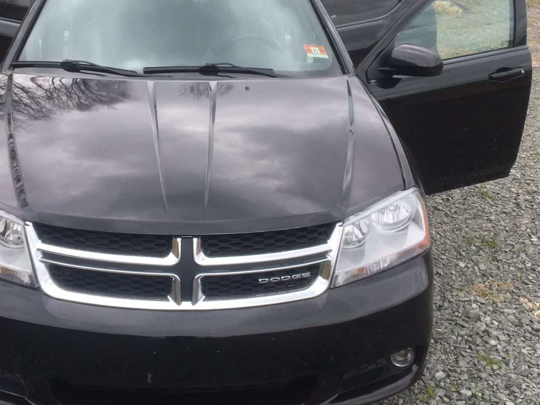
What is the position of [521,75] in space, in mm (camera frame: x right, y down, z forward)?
(1309, -670, 3639)

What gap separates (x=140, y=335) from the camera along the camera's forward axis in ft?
6.52

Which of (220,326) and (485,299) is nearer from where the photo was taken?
(220,326)

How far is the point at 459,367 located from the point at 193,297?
1444mm

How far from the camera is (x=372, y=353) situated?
2214 millimetres

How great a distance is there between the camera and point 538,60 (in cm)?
976

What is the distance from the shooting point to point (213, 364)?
2.05m

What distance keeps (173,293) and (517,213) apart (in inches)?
127

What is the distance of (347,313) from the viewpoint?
2.13m

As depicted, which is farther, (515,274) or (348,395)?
(515,274)

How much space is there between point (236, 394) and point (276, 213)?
59 centimetres

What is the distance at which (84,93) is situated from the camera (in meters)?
2.65

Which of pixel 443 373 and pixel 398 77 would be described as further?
pixel 398 77

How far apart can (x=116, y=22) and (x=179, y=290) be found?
1604mm

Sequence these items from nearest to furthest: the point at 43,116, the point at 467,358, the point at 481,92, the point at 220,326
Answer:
1. the point at 220,326
2. the point at 43,116
3. the point at 467,358
4. the point at 481,92

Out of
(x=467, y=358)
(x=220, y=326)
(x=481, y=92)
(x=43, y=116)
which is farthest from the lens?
(x=481, y=92)

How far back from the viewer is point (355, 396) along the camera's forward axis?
7.54ft

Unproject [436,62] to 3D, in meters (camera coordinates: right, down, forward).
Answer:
(0.77, -0.65, 3.21)

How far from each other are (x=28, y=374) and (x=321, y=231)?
1012 mm

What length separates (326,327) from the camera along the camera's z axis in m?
2.10

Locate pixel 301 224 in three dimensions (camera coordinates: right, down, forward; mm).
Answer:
(97, 68, 2142)

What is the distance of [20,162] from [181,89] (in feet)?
2.50

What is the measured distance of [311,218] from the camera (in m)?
2.16
